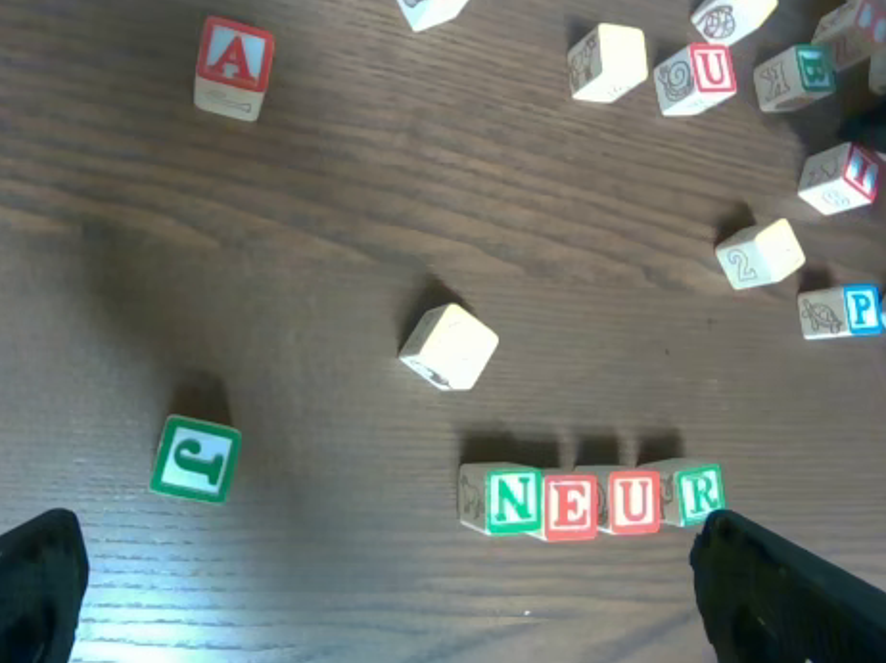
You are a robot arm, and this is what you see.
Query: how far left right up down to get on the pale-sided cube near (606, 58)
a. right by 12.0 cm and up by 5.5 cm b. right by 12.0 cm and down by 5.5 cm c. left by 12.0 cm and down by 5.5 cm d. left by 12.0 cm and up by 5.5 cm
Result: a
Query: Work out how far the gripper fingertips are from the green cube near (198, 449).
a. 10.7 cm b. 17.0 cm
Result: b
Query: How much reach is still needed along the approach axis to get level with the pale-sided cube near (606, 58)?
a. 29.4 cm b. 61.6 cm c. 129.1 cm
Result: a
